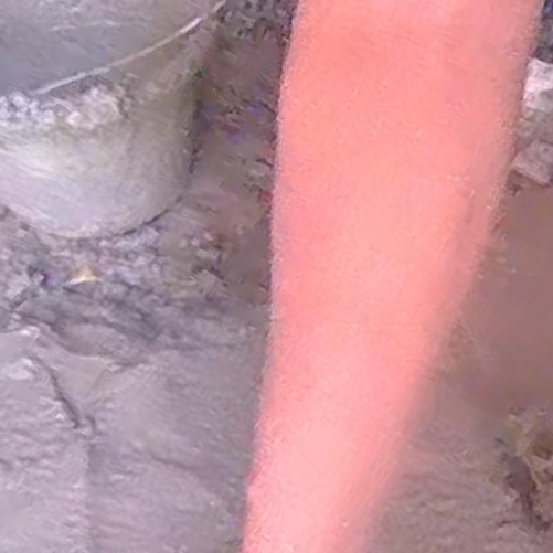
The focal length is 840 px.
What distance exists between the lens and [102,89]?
1.742 feet

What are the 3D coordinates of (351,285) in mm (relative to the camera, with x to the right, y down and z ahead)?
(26, 2, 290)

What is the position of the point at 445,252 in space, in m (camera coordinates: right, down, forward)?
(0.059, -0.009, 0.294)

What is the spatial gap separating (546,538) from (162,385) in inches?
9.89

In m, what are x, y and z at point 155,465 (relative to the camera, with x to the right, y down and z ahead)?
(-0.075, 0.113, 0.534)

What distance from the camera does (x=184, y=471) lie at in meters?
0.529

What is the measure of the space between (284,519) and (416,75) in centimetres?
16.1

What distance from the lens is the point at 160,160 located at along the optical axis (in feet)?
2.046

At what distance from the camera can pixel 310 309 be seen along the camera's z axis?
0.296 m

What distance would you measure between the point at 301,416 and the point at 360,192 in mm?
82

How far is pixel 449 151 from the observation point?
283 mm

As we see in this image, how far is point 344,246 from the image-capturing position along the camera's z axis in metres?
0.289

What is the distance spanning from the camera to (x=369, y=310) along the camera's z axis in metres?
0.293

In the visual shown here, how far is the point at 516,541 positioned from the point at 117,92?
1.180ft

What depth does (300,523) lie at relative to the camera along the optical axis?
0.309 meters

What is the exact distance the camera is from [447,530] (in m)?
0.508

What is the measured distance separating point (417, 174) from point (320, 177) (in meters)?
0.034

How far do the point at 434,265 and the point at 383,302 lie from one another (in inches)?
0.87
